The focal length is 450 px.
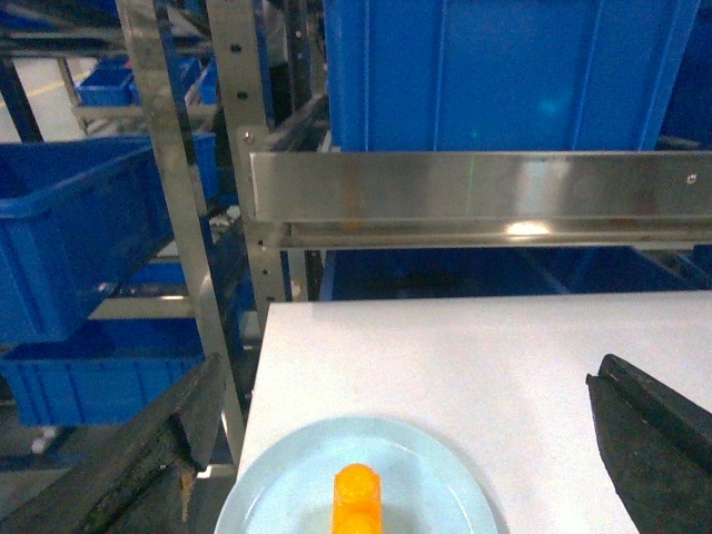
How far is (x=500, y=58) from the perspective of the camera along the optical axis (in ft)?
1.293

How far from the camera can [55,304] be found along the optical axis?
0.501m

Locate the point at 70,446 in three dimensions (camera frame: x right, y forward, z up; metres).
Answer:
(-0.632, 0.972, -0.371)

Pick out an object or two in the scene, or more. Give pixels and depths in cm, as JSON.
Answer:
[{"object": "blue plate", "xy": [278, 494], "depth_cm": 32.5}, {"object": "yellow block", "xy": [358, 501], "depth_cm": 26.7}, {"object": "bins", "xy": [67, 239], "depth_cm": 52.2}]

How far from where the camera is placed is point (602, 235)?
0.476 m

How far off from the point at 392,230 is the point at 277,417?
218 millimetres

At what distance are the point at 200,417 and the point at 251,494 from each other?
26.9 centimetres

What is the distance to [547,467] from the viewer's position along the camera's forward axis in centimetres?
34.6

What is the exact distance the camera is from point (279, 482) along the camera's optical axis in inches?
13.08

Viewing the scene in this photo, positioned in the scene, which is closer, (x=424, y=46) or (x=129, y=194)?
(x=424, y=46)

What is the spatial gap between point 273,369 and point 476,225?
0.829 ft

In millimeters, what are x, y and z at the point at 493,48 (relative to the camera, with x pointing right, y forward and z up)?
(115, 391, 201)

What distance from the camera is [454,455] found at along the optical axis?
1.091ft

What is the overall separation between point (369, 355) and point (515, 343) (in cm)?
15.3

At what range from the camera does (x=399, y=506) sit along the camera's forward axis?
1.039ft

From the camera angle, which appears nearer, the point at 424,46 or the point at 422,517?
the point at 422,517

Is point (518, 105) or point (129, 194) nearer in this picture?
point (518, 105)

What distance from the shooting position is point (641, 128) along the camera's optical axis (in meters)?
0.424
